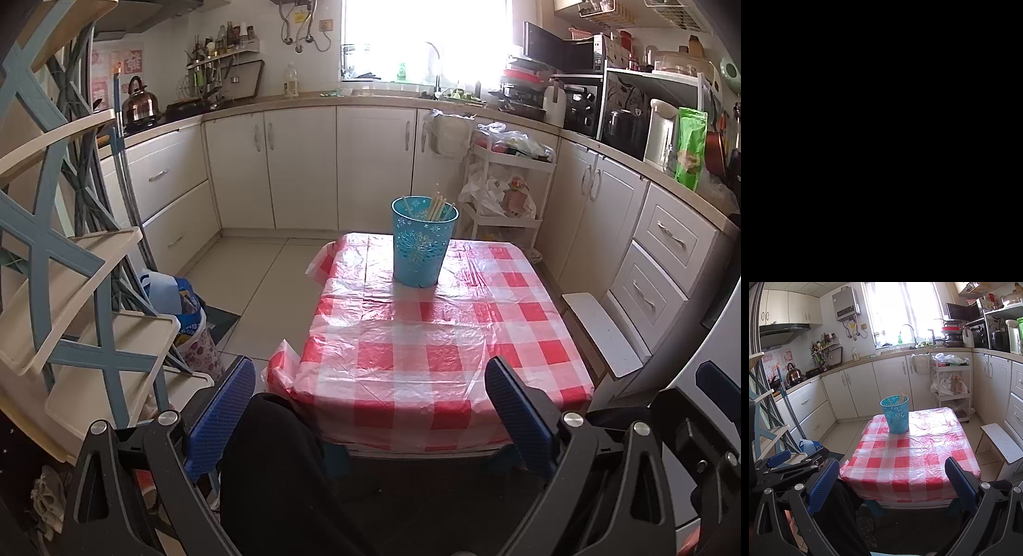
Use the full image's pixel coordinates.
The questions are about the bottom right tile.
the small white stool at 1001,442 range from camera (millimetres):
564
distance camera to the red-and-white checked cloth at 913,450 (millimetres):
512
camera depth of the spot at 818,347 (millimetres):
1666
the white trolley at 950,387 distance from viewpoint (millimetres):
1148
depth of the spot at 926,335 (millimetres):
1551
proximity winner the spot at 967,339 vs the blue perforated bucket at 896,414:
blue perforated bucket at 896,414
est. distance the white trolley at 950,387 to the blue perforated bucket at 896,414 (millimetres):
872
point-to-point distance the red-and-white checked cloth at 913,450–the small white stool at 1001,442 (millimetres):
616
